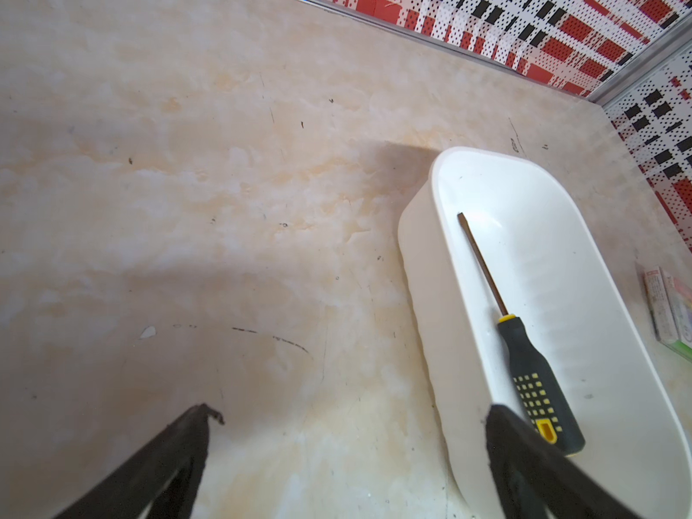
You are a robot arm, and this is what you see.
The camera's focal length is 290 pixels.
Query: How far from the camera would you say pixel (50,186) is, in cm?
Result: 16.0 cm.
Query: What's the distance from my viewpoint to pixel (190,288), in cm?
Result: 17.0 cm.
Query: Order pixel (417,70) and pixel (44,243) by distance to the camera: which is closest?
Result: Pixel (44,243).
